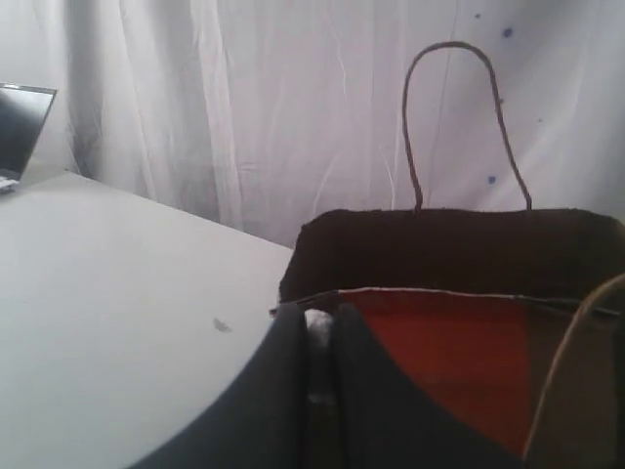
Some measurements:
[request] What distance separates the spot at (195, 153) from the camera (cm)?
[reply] I'd estimate 94.5 cm.
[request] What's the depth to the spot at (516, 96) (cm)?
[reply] It's roughly 58.1 cm from the lens.
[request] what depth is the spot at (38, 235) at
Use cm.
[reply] Looks like 70.7 cm.
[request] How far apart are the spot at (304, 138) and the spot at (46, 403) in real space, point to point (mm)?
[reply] Roughly 505 mm in a straight line.
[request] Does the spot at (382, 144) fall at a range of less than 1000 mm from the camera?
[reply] yes
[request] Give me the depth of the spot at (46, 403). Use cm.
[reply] About 44.6 cm.
